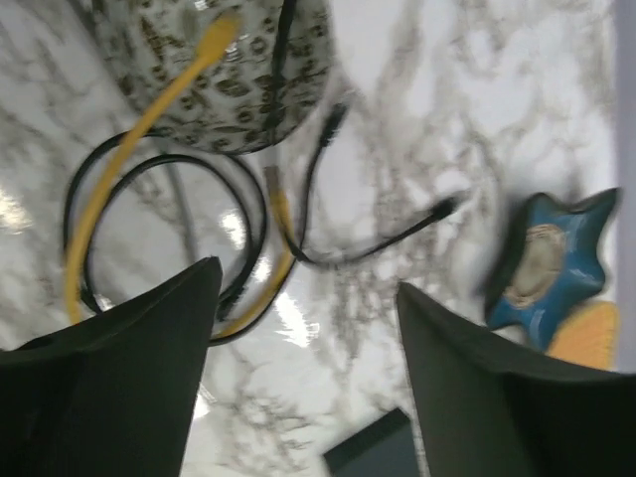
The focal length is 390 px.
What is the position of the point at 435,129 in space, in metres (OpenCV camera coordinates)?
(0.100, -0.098, 0.336)

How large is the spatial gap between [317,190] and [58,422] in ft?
0.833

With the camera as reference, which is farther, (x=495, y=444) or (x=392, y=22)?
(x=392, y=22)

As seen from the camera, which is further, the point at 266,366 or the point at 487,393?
the point at 266,366

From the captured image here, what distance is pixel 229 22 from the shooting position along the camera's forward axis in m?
0.219

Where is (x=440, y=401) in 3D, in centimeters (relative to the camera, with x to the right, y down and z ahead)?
(3.0, 3.9, 9.6)

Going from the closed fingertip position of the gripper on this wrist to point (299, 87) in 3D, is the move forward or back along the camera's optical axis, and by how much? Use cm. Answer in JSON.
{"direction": "forward", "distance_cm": 7.8}

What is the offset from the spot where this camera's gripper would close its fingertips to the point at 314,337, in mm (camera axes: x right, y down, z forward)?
(1, 64, 195)

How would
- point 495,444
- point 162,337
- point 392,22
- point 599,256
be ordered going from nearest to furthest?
1. point 495,444
2. point 162,337
3. point 392,22
4. point 599,256

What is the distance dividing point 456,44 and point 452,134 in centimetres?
7.3

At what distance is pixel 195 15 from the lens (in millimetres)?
219

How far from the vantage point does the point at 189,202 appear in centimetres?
26.1

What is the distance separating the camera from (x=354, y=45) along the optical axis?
0.921ft

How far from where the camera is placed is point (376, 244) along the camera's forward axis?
13.56 inches

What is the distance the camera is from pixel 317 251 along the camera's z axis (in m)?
0.319

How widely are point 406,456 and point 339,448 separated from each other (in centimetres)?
8.0

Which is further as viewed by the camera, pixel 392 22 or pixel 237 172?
pixel 392 22

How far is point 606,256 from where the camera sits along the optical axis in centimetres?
54.1

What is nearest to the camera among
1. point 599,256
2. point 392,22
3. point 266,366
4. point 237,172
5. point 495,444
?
point 495,444

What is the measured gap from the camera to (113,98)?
0.225m

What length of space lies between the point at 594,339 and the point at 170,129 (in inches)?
25.01

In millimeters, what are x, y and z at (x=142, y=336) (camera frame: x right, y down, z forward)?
(-42, 22, 92)

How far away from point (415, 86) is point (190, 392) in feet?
0.935

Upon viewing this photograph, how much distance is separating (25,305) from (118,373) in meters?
0.210

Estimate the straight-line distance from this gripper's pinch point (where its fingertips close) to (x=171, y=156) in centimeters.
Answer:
14.6

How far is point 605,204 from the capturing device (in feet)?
1.395

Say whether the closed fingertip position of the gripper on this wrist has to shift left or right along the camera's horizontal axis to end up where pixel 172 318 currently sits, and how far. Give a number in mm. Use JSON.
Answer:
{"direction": "left", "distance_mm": 35}
